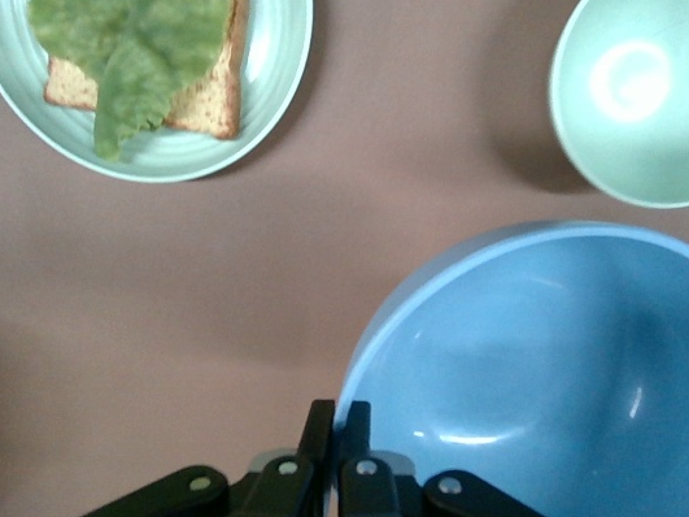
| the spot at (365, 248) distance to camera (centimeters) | 34.4 |
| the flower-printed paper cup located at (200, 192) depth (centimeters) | not found |
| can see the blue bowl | yes |
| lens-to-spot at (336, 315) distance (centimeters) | 35.8 |
